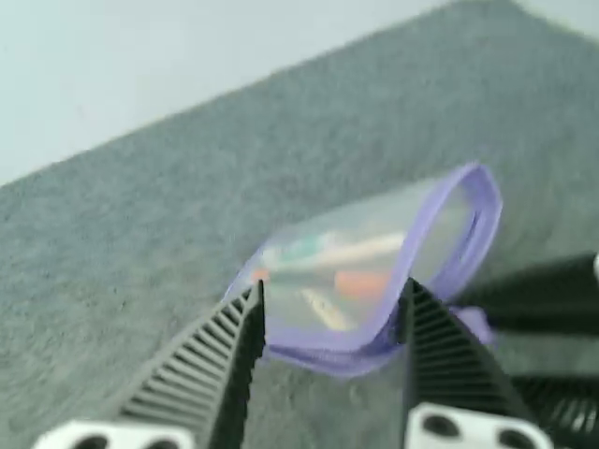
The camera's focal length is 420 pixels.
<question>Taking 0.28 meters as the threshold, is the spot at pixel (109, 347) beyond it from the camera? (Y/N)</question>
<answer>Y</answer>
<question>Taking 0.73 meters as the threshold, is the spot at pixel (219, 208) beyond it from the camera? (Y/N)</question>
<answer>N</answer>
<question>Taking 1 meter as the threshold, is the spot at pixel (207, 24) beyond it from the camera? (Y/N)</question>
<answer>N</answer>
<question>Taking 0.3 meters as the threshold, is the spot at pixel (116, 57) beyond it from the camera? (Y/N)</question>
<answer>Y</answer>
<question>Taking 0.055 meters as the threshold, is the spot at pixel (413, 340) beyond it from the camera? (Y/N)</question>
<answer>Y</answer>
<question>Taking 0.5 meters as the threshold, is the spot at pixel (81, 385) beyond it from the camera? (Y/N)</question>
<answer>N</answer>
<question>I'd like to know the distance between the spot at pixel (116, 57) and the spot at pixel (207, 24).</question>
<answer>0.111 meters</answer>
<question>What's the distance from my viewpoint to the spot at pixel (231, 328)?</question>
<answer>0.106 meters</answer>
